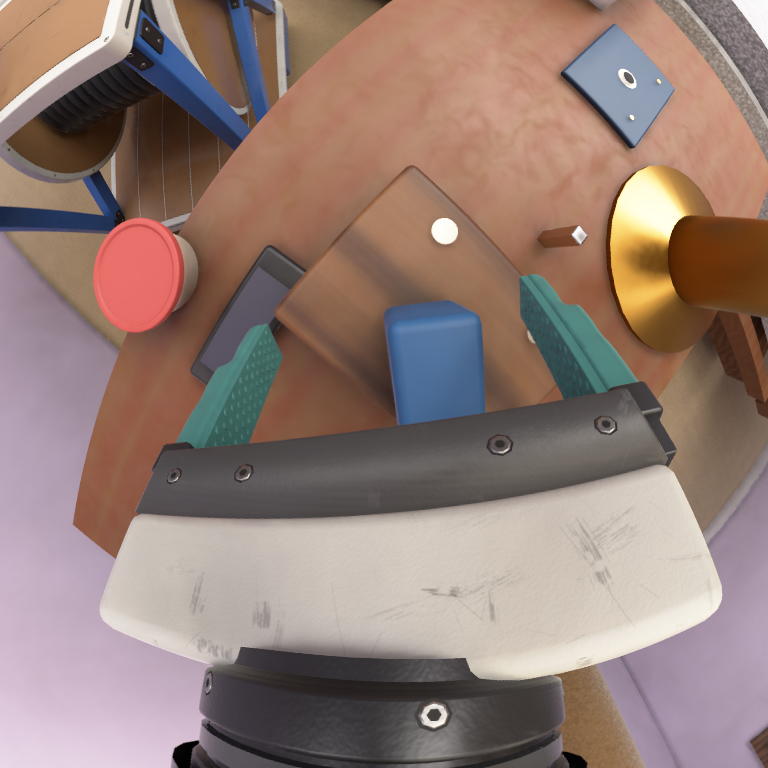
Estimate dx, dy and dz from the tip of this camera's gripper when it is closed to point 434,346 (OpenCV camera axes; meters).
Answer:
(0.019, 0.012, 0.008)

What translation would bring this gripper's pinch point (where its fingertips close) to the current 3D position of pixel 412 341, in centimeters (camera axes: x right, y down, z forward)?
(0.9, 1.0, 0.7)

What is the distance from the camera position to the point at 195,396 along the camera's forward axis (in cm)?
31.6

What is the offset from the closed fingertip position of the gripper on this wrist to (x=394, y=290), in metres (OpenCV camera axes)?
(0.003, -0.028, 0.059)

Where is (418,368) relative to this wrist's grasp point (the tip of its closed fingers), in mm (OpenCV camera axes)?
(12, 22, 11)

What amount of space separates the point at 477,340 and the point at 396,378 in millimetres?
42

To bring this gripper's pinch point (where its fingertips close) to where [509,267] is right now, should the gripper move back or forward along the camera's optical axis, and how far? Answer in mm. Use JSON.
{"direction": "forward", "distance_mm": 57}

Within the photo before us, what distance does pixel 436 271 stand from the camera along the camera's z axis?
206 millimetres

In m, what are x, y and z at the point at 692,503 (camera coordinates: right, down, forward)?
(1.762, 0.683, 1.395)

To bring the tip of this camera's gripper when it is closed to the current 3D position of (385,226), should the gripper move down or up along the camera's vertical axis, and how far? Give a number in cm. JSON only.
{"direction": "up", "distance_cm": 6.5}

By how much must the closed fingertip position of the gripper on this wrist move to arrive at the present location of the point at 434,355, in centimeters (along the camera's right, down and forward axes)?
(1.9, 1.6, 1.0)

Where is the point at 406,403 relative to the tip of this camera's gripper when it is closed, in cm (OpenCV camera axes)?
(0.7, 3.8, 1.7)

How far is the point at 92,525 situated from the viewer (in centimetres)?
36.7

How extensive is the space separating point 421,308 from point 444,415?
58 millimetres

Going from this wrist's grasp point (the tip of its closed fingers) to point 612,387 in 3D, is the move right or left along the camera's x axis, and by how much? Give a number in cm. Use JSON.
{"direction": "right", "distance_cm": 5.4}

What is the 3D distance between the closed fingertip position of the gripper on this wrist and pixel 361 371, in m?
0.078

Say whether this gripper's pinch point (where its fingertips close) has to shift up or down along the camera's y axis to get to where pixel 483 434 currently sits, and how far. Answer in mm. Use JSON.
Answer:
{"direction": "down", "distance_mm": 38}

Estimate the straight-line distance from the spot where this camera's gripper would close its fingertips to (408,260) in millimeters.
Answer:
71

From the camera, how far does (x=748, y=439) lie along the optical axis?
4.283 feet

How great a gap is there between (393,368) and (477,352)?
0.040m
